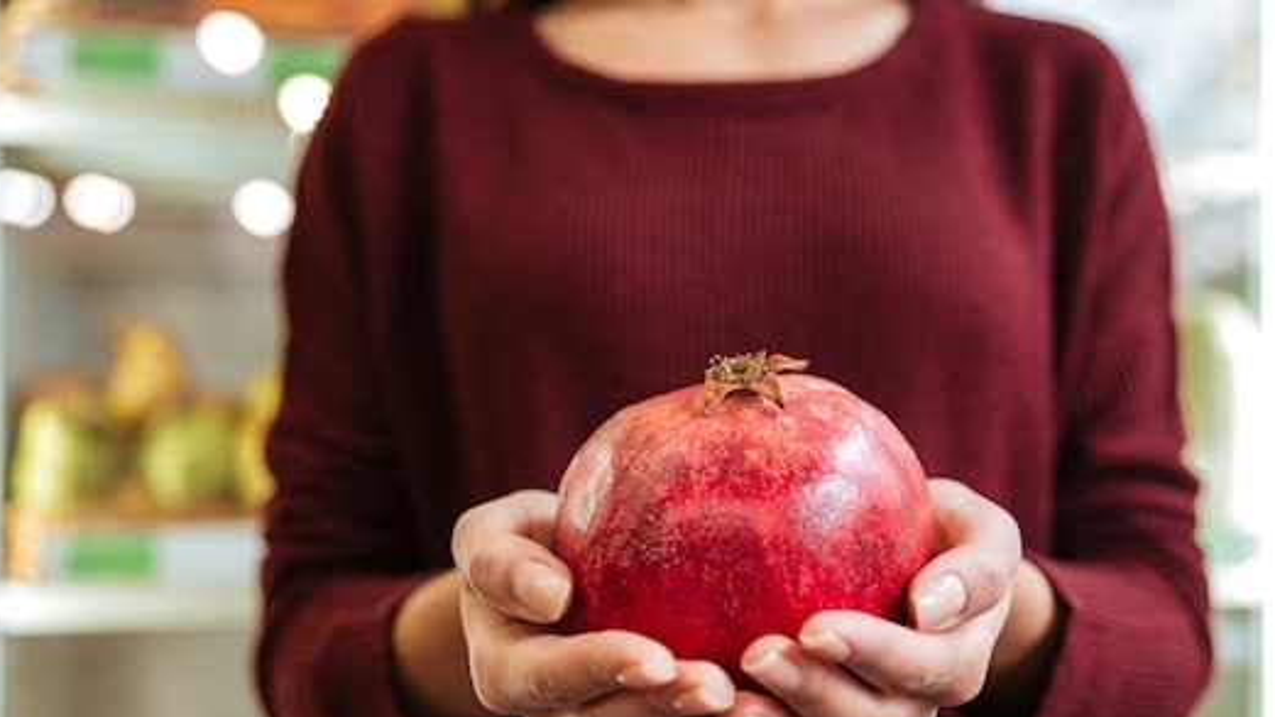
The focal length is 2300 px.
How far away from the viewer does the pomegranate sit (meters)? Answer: 0.685 m
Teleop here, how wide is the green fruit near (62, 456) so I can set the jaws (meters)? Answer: 0.073 m
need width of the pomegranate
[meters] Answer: 0.111 m
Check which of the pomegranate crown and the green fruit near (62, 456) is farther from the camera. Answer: The green fruit
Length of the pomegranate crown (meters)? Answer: 0.032 m
